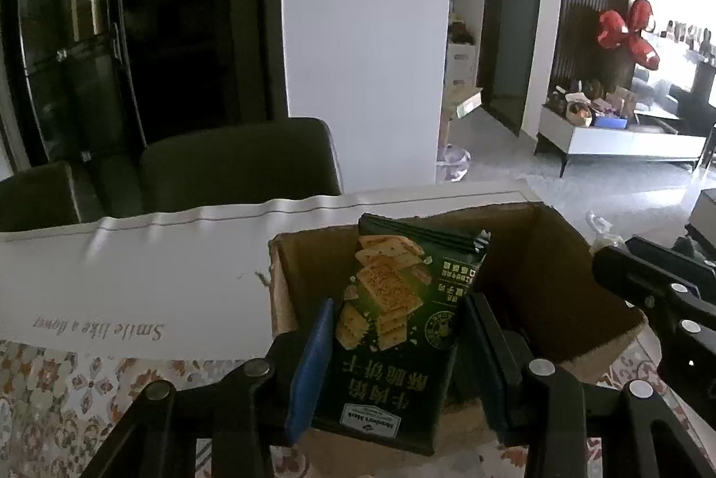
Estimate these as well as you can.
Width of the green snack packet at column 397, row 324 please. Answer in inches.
around 1.6 inches

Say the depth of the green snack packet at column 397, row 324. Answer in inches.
around 4.3 inches

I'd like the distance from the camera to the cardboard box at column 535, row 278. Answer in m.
around 0.316 meters

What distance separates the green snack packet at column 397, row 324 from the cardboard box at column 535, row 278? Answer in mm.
around 248 millimeters

